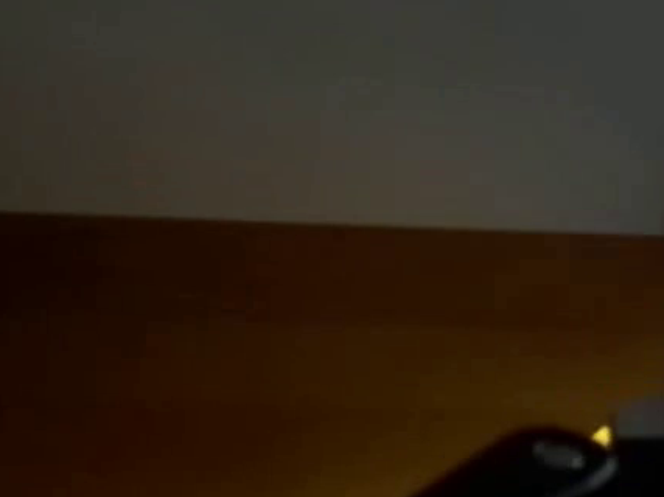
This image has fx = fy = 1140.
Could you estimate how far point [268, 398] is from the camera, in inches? Somewhere near 8.8 in.
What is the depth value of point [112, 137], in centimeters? Around 16.6 cm.
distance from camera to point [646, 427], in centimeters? Looks like 13.1 cm.
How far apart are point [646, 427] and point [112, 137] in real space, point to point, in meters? About 0.083 m, straight-line.
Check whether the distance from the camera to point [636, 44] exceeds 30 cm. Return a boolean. False
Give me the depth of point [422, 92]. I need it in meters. Roughly 0.147 m.
